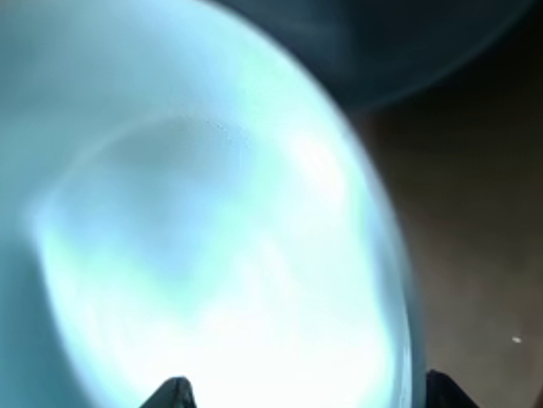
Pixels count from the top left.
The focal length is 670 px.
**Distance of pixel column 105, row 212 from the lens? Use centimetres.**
Approximately 14.6 centimetres.

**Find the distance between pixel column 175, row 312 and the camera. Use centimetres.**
About 14.2 centimetres.

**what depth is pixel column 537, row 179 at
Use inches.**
Looks like 9.5 inches.

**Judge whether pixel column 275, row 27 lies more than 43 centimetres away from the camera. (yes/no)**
no

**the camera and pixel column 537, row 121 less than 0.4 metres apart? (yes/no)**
yes

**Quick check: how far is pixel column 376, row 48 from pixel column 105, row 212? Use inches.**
approx 6.0 inches

